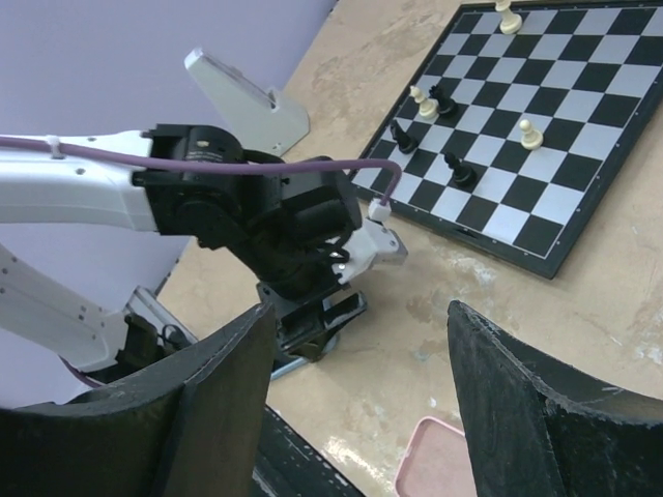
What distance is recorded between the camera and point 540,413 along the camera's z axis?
68 millimetres

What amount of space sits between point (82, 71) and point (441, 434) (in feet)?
2.42

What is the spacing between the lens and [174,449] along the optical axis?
72 mm

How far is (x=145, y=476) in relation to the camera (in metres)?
0.06

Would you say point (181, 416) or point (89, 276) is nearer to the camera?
point (181, 416)

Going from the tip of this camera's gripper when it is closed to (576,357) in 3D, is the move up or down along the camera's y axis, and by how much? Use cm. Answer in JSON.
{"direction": "down", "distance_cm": 6.2}

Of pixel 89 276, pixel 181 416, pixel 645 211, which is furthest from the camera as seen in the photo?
pixel 89 276

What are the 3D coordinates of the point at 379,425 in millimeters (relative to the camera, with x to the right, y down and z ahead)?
(48, 176, 443)

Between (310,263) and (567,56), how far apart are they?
0.35m

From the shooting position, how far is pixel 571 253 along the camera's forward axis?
0.40 metres

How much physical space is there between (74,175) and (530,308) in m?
0.38

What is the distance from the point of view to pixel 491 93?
0.51 metres

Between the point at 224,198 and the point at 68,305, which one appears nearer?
the point at 224,198

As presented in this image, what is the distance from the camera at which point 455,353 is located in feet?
0.43

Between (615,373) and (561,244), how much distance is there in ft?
0.38

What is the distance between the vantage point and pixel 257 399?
0.406ft

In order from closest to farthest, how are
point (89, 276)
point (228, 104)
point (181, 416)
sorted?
point (181, 416), point (228, 104), point (89, 276)

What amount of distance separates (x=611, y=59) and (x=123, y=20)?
0.71m

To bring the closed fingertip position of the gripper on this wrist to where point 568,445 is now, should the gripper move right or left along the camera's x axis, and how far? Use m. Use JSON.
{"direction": "right", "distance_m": 0.024}

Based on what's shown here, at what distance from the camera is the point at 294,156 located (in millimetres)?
758

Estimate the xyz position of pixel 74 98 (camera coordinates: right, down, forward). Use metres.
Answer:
(-0.402, -0.234, 0.731)

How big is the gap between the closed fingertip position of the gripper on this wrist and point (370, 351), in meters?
0.35

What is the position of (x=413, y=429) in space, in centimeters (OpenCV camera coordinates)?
(7.8, 17.1, 41.9)

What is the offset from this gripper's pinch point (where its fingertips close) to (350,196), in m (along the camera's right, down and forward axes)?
(0.008, -0.071, 0.222)

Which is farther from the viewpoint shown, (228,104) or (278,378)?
(228,104)

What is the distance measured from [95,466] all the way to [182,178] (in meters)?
0.29

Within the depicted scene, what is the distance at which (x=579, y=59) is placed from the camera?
456mm
